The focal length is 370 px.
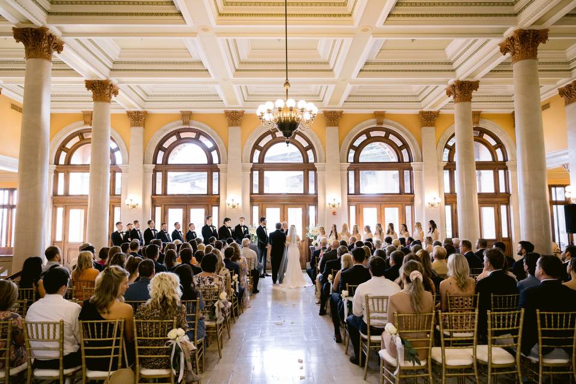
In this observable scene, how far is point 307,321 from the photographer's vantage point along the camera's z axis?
270 inches

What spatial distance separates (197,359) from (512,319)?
324cm

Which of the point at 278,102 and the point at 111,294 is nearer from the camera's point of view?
the point at 111,294

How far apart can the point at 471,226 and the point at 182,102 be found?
11.1 metres

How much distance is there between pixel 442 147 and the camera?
15.0m

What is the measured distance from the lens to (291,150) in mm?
15398

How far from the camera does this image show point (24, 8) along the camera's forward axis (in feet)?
24.7

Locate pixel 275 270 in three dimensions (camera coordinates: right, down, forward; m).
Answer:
(-0.37, 2.38, 11.24)

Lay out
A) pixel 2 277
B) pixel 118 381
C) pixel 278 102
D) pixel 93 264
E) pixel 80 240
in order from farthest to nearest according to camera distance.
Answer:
pixel 80 240 > pixel 2 277 > pixel 278 102 > pixel 93 264 > pixel 118 381

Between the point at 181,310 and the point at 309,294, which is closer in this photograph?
the point at 181,310

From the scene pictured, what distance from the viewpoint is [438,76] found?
11.3 m

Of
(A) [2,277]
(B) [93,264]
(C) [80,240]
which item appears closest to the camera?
(B) [93,264]

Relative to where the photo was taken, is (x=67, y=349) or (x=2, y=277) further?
(x=2, y=277)

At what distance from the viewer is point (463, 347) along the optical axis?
368 cm

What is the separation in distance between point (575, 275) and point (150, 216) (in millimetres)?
13694

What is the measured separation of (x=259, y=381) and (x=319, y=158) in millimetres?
11308

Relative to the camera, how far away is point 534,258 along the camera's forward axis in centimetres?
512

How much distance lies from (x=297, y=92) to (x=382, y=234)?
6.15m

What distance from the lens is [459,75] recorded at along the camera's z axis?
36.6ft

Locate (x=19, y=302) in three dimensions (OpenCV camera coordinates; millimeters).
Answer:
(-3206, 1315, 4414)

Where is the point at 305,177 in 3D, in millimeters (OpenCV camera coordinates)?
(726, -579, 15172)

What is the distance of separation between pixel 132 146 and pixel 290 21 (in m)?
9.17

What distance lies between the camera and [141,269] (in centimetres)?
427
